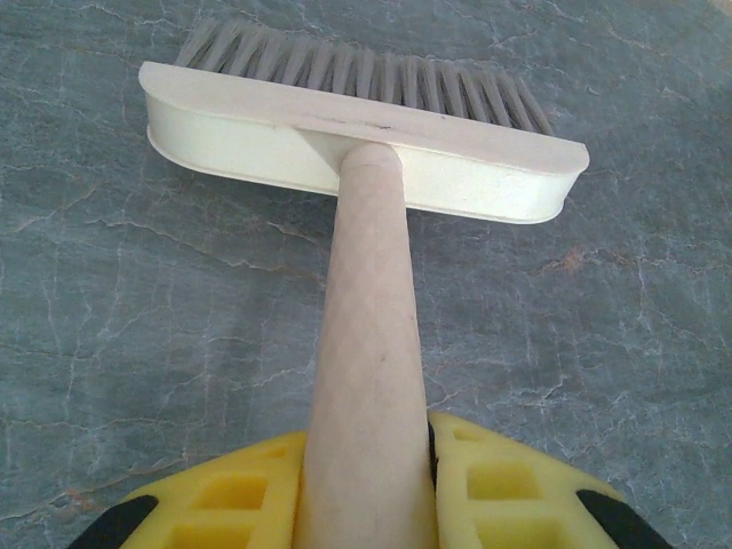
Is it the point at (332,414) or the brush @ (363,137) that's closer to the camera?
Of the point at (332,414) and the brush @ (363,137), the lower depth value goes to the point at (332,414).
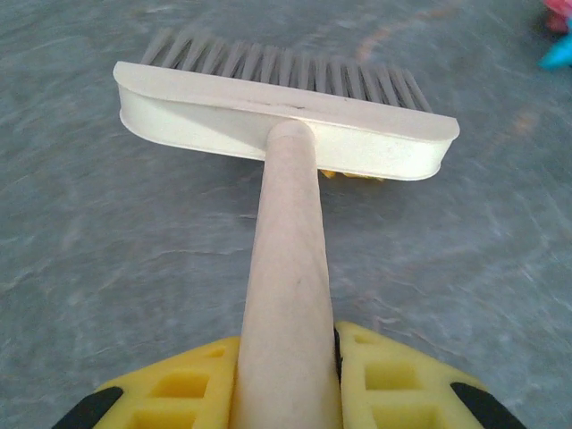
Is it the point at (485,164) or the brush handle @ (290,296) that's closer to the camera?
Of the point at (485,164) and the brush handle @ (290,296), the lower depth value goes to the brush handle @ (290,296).
